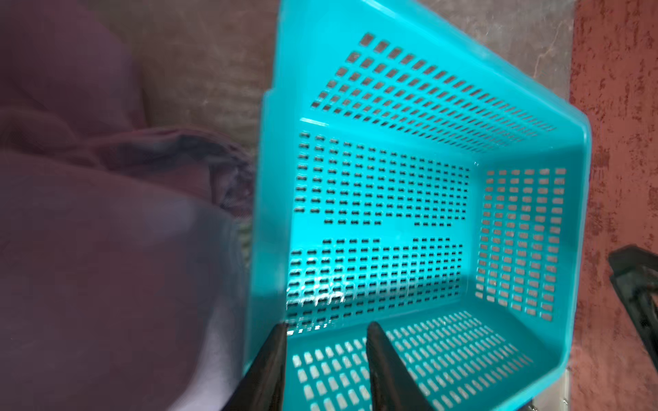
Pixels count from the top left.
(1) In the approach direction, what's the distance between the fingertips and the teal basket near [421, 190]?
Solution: Around 196 millimetres
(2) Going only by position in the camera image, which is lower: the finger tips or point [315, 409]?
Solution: Point [315, 409]
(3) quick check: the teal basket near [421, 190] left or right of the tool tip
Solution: Right
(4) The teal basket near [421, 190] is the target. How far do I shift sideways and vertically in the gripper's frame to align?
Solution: Right: 116 millimetres, then down: 26 millimetres
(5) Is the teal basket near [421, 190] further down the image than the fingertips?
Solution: No
